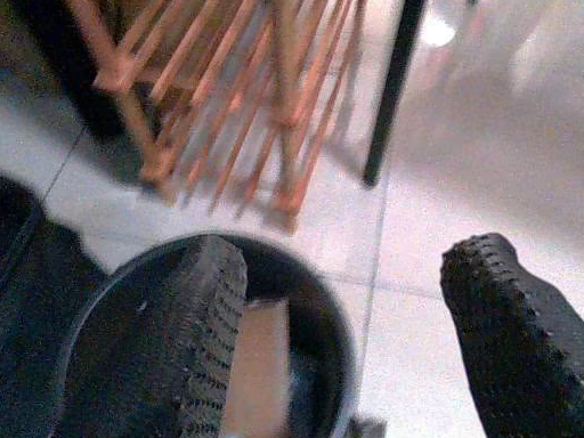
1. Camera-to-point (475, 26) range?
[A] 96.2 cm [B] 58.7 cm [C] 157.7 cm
A
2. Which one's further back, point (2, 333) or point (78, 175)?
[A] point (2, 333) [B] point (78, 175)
B
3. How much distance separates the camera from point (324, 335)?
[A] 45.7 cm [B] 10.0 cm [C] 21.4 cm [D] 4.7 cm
A
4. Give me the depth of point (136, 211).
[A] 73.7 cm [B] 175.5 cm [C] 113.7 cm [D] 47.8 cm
A
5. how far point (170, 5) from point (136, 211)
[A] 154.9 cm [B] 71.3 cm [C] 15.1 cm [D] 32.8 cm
D
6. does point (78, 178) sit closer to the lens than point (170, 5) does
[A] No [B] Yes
A
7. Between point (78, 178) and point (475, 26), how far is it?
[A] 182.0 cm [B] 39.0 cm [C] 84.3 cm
C
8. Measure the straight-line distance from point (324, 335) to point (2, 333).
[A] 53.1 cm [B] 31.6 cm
B
